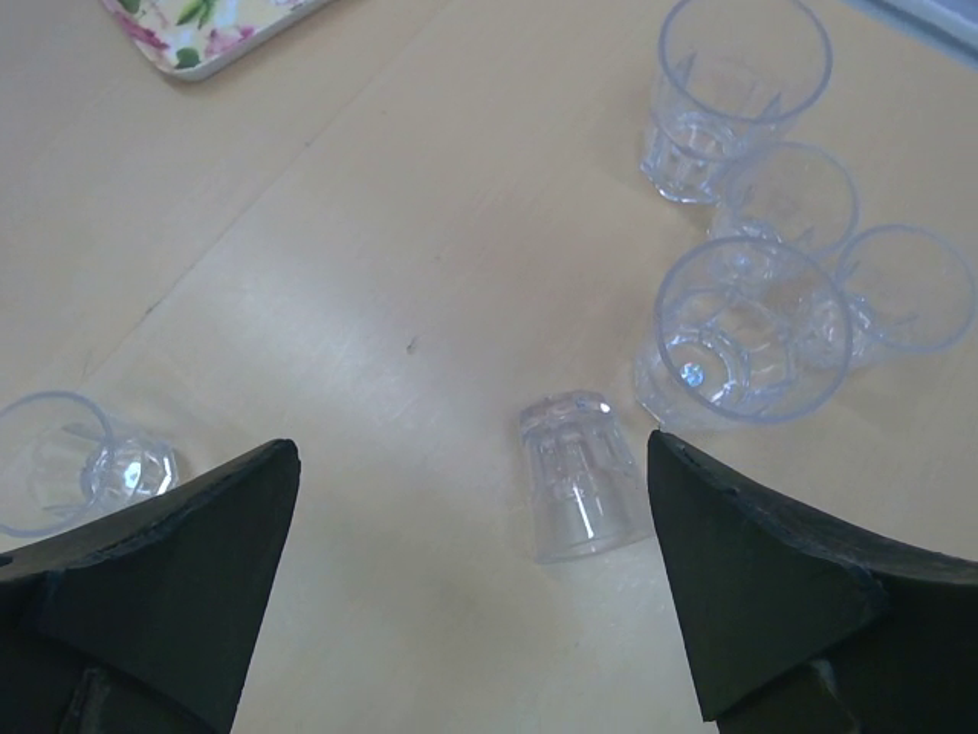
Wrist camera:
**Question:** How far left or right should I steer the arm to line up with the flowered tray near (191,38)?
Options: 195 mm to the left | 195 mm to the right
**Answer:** 195 mm to the left

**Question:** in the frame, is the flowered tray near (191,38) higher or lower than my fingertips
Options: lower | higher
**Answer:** higher

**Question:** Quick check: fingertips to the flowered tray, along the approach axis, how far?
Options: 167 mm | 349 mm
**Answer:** 349 mm

